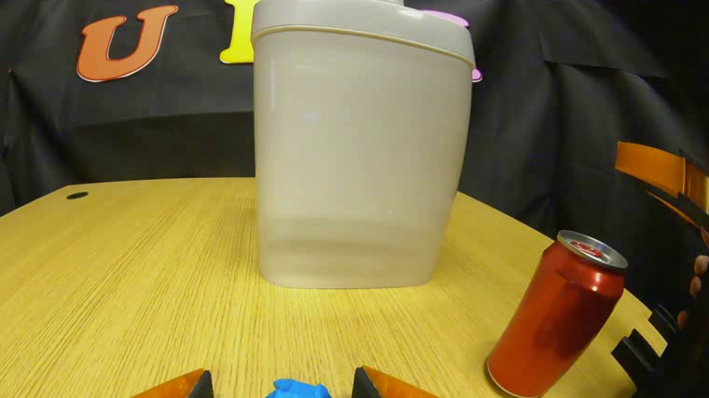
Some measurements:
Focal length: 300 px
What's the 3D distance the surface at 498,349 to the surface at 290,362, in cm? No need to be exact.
Straight line: 14 centimetres.
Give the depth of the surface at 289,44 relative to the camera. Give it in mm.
The camera is 184 millimetres from the surface at 289,44.
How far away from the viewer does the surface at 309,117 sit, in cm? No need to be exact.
The depth is 21 centimetres.
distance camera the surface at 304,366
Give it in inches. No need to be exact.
Its depth is about 6 inches.
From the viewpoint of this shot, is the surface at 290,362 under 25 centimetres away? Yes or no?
yes
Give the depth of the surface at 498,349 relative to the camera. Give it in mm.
Somewhere near 160 millimetres.
